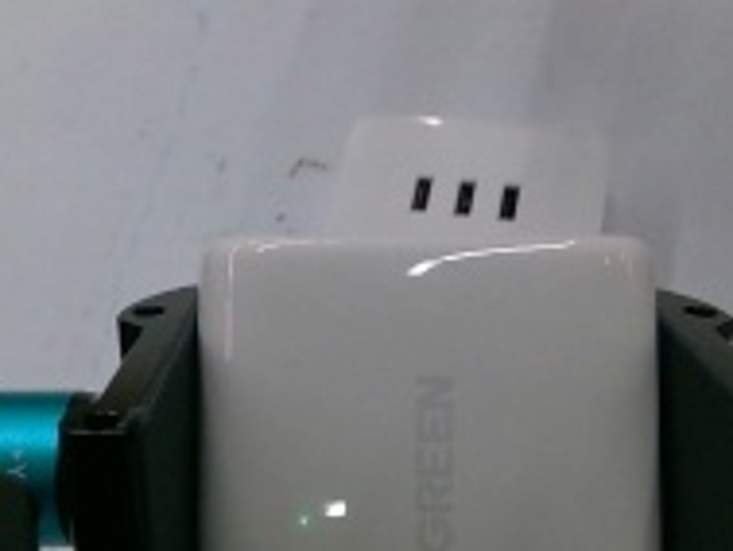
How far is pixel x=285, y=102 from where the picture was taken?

339 millimeters

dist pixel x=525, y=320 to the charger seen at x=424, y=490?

21 millimeters

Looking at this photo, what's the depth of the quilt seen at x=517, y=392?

Not in view

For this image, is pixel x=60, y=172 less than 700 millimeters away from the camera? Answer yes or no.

Yes

